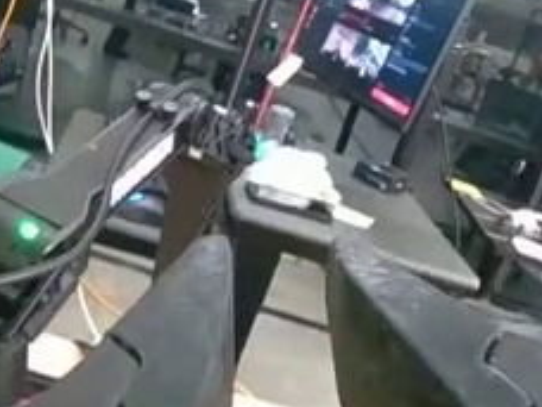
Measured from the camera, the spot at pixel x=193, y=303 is 8 cm away.
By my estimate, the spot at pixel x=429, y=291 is 9 cm from the camera.
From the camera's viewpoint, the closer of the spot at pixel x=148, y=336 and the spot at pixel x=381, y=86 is the spot at pixel x=148, y=336.
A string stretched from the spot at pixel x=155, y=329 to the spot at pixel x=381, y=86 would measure 132 cm.
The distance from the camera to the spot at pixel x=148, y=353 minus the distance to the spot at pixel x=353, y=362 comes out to -2 cm.
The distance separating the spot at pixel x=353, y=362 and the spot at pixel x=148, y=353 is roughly 3 cm.
